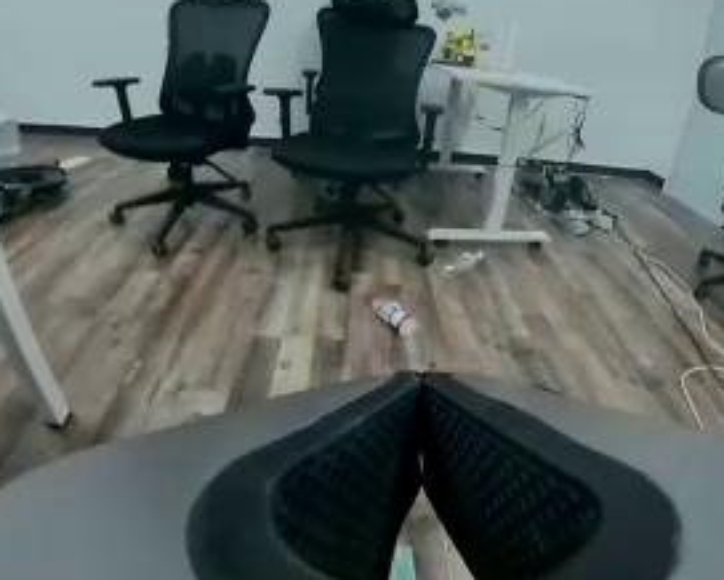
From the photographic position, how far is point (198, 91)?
1615 millimetres

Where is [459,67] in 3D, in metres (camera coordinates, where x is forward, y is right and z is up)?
(1.481, 0.403, 0.931)

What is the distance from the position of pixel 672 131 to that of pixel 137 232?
3613mm

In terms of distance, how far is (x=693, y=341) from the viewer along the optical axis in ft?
4.114

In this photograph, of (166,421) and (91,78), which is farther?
(91,78)

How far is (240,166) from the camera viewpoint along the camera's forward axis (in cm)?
233.8

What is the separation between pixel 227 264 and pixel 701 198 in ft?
9.990

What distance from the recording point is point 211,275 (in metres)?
1.476

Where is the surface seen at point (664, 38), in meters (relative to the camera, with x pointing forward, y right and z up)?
(2.016, 2.193, 1.714)

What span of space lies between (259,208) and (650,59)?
287.1 centimetres

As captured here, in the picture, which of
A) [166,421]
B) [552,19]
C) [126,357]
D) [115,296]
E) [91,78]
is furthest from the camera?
[91,78]

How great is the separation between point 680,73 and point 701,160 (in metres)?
0.714

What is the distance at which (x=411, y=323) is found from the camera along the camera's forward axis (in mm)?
1272

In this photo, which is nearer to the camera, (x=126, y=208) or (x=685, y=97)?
(x=126, y=208)

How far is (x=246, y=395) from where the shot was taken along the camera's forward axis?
107.8 centimetres

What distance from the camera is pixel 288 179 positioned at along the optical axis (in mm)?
2229

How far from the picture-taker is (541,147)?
103.29 inches

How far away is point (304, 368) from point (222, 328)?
0.997 ft

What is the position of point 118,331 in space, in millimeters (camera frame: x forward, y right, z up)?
(1199, -746, -154)

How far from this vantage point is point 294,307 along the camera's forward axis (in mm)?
1373

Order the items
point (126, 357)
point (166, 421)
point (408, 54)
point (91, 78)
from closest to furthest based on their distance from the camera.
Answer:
point (166, 421), point (126, 357), point (408, 54), point (91, 78)

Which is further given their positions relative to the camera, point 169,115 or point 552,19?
point 552,19

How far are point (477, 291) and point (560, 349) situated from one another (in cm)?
37.8
